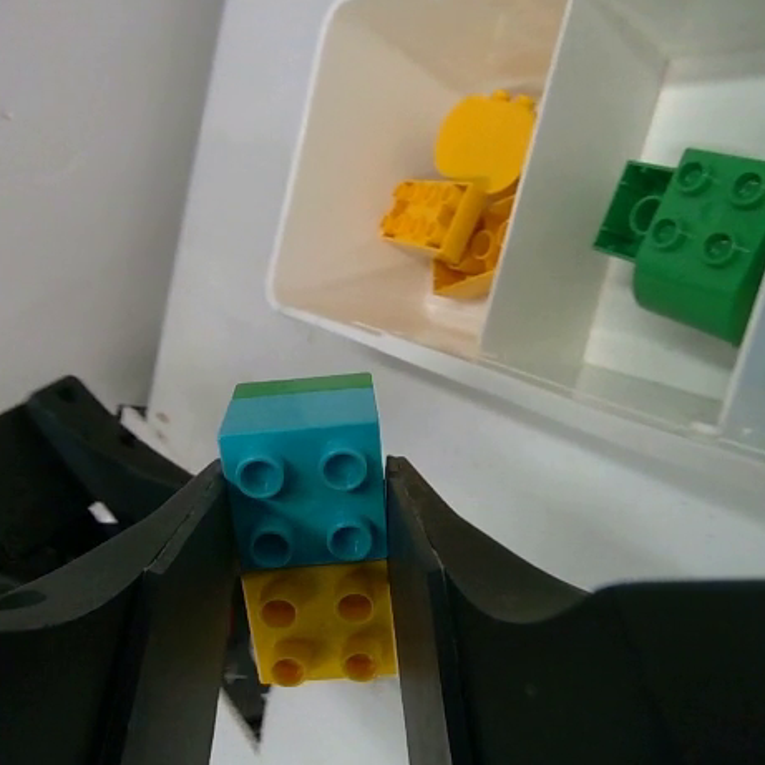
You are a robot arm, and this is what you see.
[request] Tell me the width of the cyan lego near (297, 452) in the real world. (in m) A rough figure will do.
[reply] roughly 0.03 meters
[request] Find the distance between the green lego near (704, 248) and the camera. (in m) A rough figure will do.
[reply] roughly 0.17 meters
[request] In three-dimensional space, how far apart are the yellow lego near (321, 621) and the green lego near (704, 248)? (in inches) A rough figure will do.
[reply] roughly 5 inches
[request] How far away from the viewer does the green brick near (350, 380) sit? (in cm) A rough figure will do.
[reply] roughly 15 centimeters
